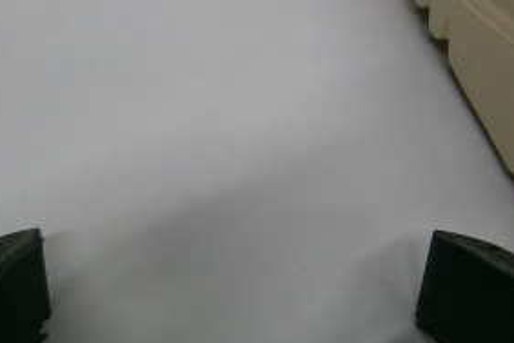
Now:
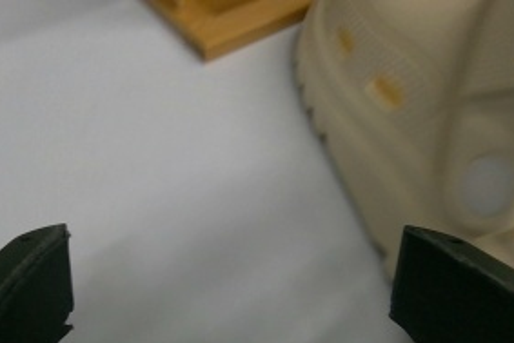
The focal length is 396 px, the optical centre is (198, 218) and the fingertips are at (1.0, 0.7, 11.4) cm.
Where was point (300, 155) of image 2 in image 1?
[410, 64]
